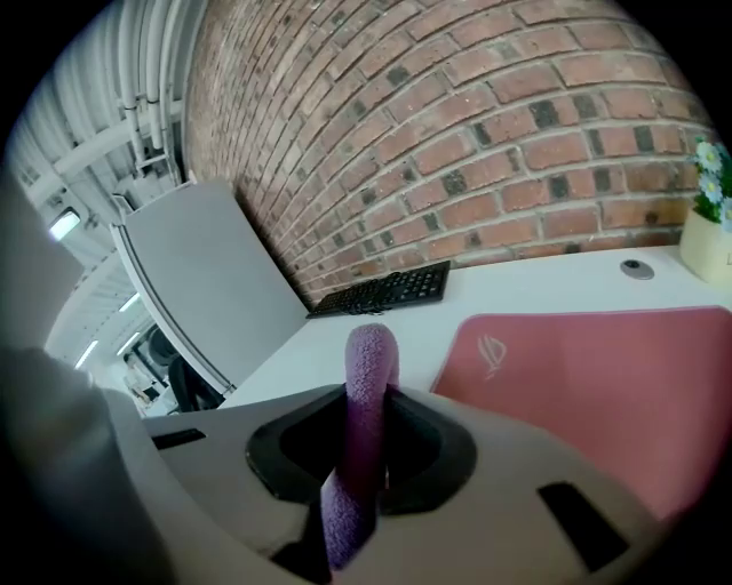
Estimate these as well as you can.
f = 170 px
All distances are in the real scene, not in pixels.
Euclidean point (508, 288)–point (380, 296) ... 23.9 cm
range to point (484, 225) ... 27.5 cm
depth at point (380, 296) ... 36.9 cm
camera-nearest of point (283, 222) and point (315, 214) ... Point (315, 214)
